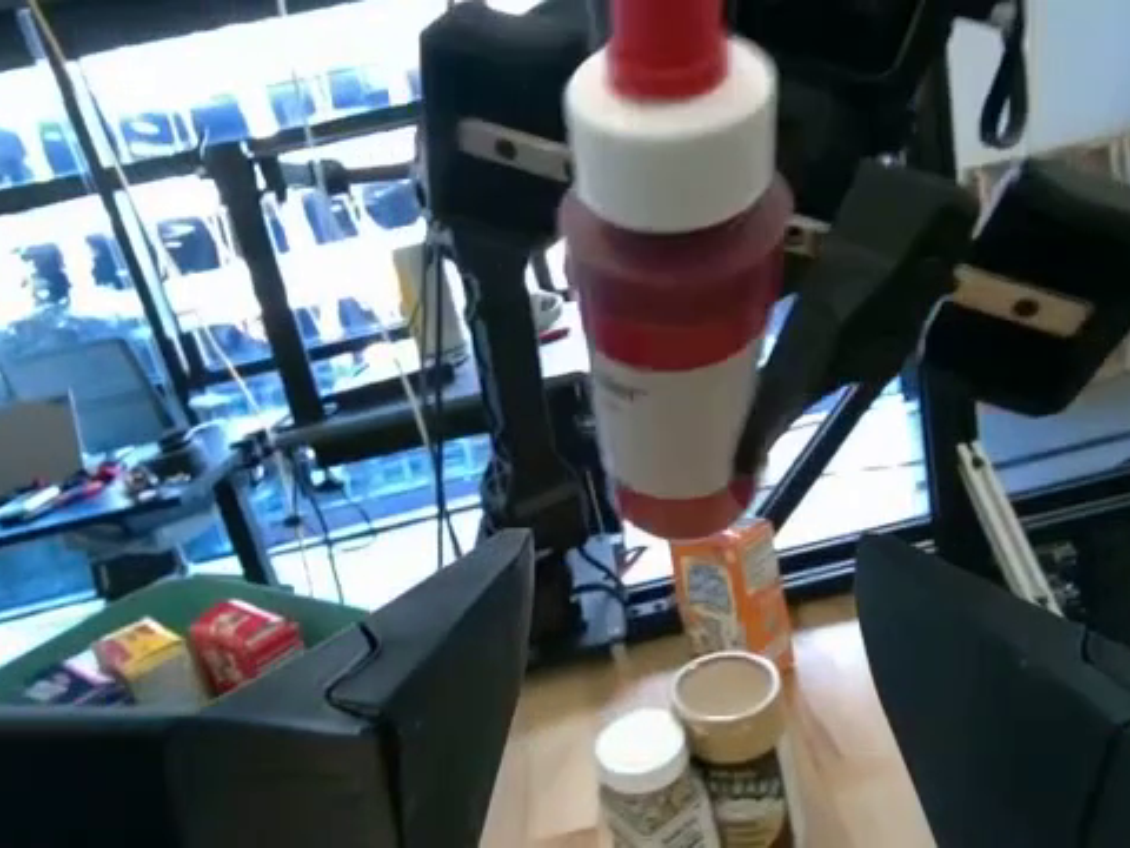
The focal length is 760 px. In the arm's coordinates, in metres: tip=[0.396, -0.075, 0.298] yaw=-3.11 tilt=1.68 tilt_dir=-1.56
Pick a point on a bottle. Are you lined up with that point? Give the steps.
Bottle: pixel (674, 213)
Going straight down, the gripper lands at: (691, 564)
Error right in the image ≈ 0.006 m, after correcting for the viewing angle (in raw pixels, the point is left of the landing spot)
Error up in the image ≈ 0.004 m
Image right, in the arm's axes = (cos(yaw), sin(yaw)) = (cos(-3.11), sin(-3.11)) = (-1.000, -0.032)
Image up, in the arm's axes = (-sin(yaw), cos(yaw)) = (0.032, -1.000)
Move = error right * image right + error up * image up = 0.006 * (-1.000, -0.032) + 0.004 * (0.032, -1.000) = (-0.006, -0.004) m
Goal = tip + move = (0.396, -0.075) + (-0.006, -0.004) = (0.390, -0.079) m
Distance to move = sqrt((-0.006)^2 + (-0.004)^2) = 0.007 m
Lined up (within 0.02 m)? 0.007 < 0.02, so yes
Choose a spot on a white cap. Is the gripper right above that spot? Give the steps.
White cap: pixel (639, 745)
Going straight down, the gripper lands at: (691, 564)
Error right in the image ≈ -0.038 m
Error up in the image ≈ 0.224 m, after correcting for the viewing angle (in raw pixels, the point is below the landing spot)
Image right, in the arm's axes = (cos(yaw), sin(yaw)) = (cos(-3.11), sin(-3.11)) = (-1.000, -0.032)
Image up, in the arm's axes = (-sin(yaw), cos(yaw)) = (0.032, -1.000)
Move = error right * image right + error up * image up = -0.038 * (-1.000, -0.032) + 0.224 * (0.032, -1.000) = (0.045, -0.223) m
Goal = tip + move = (0.396, -0.075) + (0.045, -0.223) = (0.441, -0.298) m
Distance to move = sqrt(0.045^2 + (-0.223)^2) = 0.227 m
Lined up (within 0.02 m)? 0.227 >= 0.02, so no
